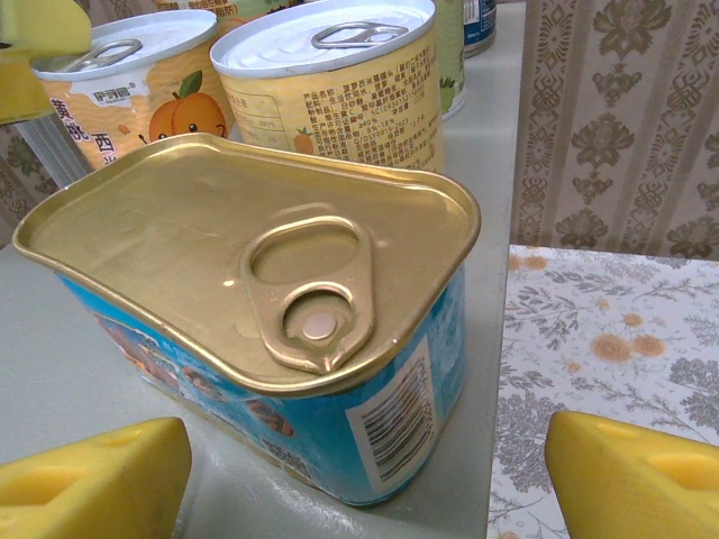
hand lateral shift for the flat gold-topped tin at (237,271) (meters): 0.02 to the left
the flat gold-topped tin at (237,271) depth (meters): 0.07
